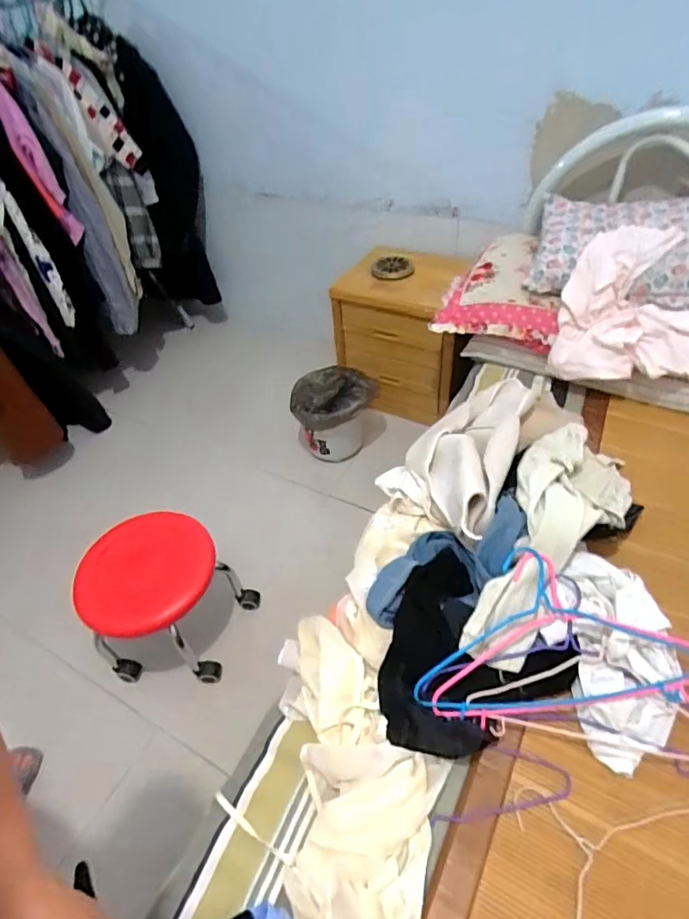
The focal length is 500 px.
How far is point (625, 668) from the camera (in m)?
0.757
